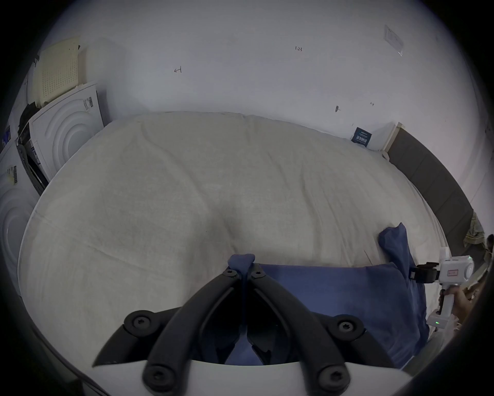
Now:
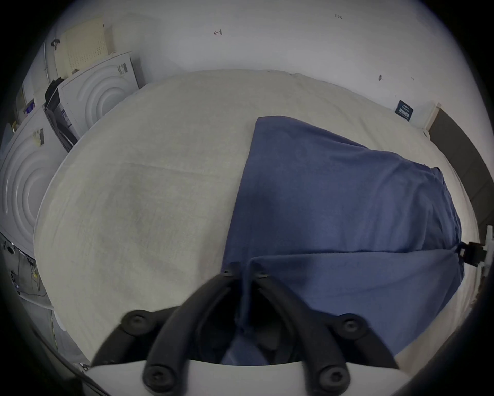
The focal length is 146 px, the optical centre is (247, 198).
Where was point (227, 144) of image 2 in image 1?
[162, 240]
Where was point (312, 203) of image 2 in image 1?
hidden
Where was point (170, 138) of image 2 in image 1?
[120, 224]
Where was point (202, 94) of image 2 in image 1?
[149, 159]
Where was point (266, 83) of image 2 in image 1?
[213, 139]
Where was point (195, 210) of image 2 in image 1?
[144, 299]
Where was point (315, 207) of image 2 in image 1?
hidden
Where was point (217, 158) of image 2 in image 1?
[154, 255]
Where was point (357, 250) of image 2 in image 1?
hidden
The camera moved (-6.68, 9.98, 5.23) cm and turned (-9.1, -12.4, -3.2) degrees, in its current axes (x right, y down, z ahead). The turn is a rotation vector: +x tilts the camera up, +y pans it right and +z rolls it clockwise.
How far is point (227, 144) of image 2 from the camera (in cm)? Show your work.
In image 1: (162, 240)
Lens distortion: too large to triangulate
Depth ~ 19.2 cm
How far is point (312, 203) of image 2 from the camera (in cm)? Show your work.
In image 1: hidden, so can't triangulate
Depth ~ 16.3 cm
